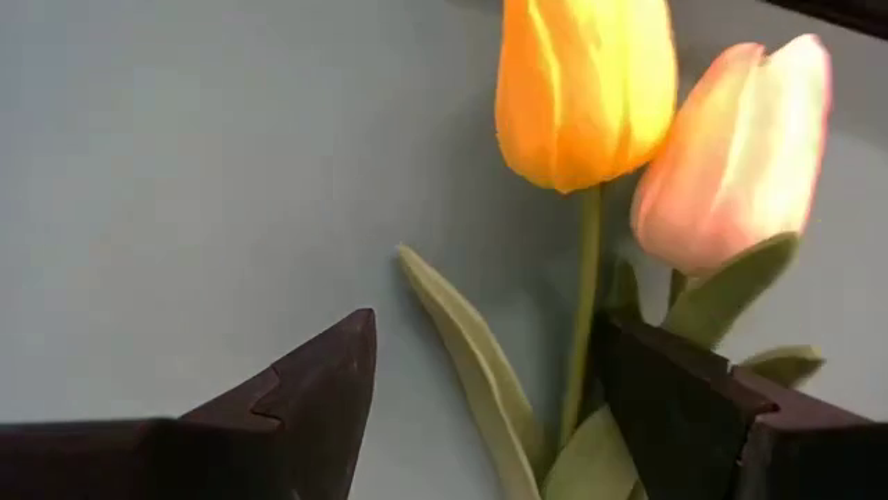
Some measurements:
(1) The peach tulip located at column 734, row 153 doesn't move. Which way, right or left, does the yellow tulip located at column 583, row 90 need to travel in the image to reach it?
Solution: Right.
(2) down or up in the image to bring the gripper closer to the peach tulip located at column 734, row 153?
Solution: Up.
